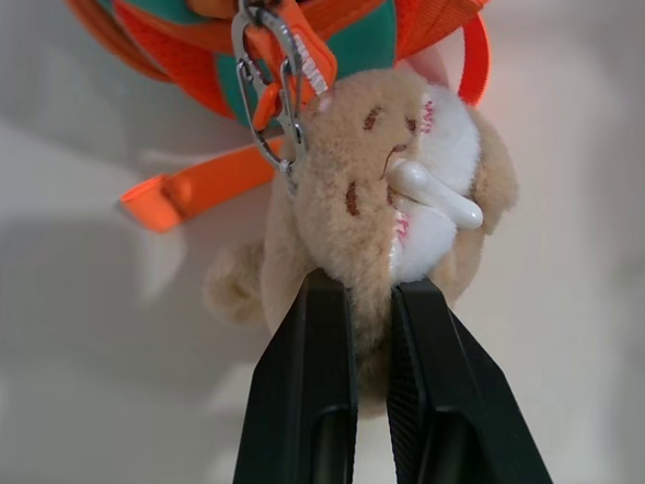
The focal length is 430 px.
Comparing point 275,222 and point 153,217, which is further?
point 153,217

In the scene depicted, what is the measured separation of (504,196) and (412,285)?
0.134 feet

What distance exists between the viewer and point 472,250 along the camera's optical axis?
0.10 meters

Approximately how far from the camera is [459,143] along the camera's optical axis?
0.319ft

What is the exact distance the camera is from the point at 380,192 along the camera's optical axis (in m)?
0.08

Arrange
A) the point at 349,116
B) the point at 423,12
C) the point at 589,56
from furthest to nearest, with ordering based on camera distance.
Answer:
the point at 589,56 > the point at 423,12 > the point at 349,116

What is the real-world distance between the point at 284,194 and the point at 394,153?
25 mm

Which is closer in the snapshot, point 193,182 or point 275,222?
point 275,222

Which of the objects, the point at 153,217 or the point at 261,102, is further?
the point at 153,217

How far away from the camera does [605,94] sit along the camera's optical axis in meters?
0.20

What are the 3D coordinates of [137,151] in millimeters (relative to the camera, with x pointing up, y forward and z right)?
(39, 188, -80)

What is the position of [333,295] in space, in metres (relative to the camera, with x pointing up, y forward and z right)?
(-0.009, 0.074, 0.002)

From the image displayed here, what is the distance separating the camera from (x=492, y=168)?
0.10 metres

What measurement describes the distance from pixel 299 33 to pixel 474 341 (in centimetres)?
6.6

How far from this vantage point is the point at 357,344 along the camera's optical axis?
7.7cm

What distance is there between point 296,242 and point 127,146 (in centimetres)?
13.4

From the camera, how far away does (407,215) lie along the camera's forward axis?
0.278 feet

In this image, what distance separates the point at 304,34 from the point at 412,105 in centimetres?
2.7

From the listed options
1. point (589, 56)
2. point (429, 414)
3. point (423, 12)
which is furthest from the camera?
point (589, 56)

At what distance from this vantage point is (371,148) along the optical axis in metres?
0.09

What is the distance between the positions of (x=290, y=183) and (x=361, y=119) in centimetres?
1.9

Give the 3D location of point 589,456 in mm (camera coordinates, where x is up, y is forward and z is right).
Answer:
(-85, 165, 106)

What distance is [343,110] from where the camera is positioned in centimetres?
8.7
